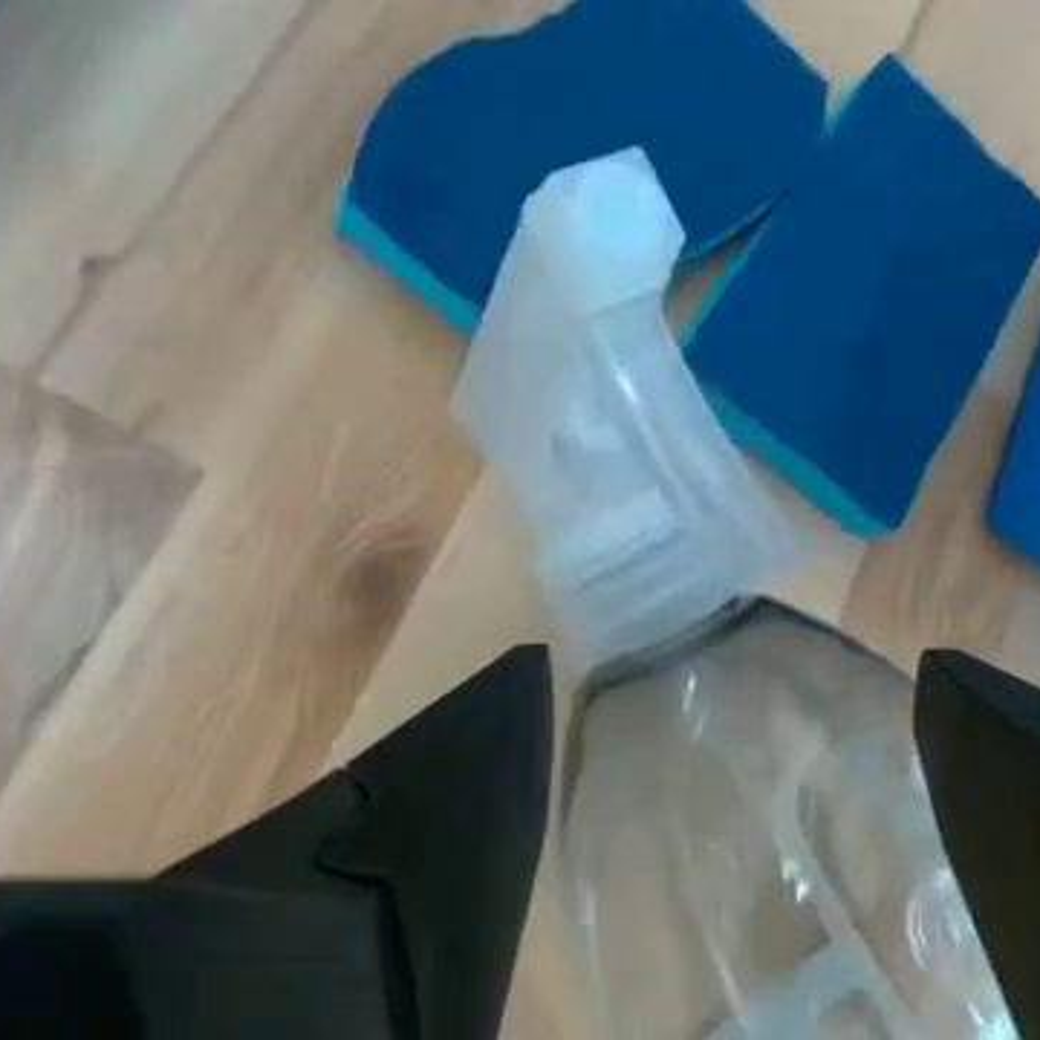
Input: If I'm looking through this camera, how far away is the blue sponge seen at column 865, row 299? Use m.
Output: 0.221
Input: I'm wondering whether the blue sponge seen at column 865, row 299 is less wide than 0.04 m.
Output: No.
